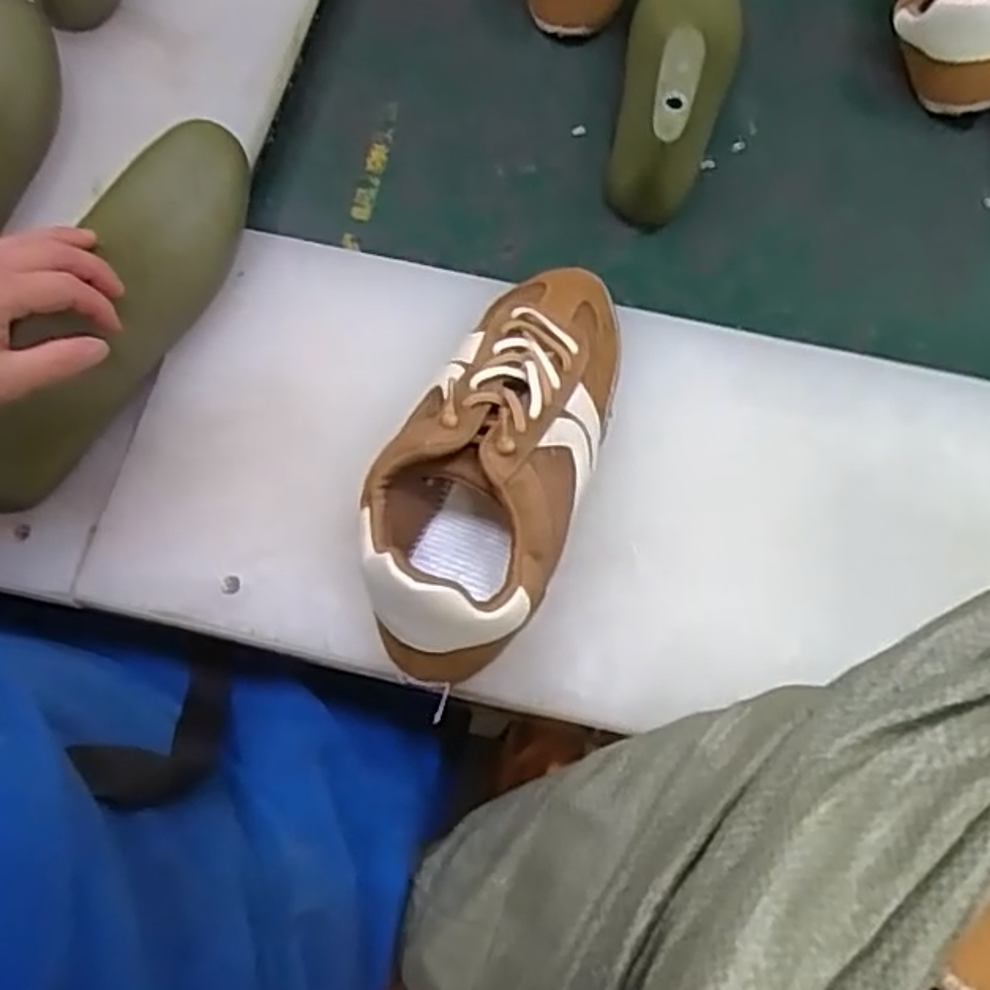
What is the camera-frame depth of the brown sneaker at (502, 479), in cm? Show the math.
Edges: (563, 269), (408, 678)
Physical size parallel to the image plane ≈ 22.9 cm
Size in the image = √((563 - 408)² + (678 - 269)²) = 437 px
Focal length ≈ 930 px
Distance from the camera = focal length · physical size / size in the image = 930 · 22.9 / 437 = 48.7 cm
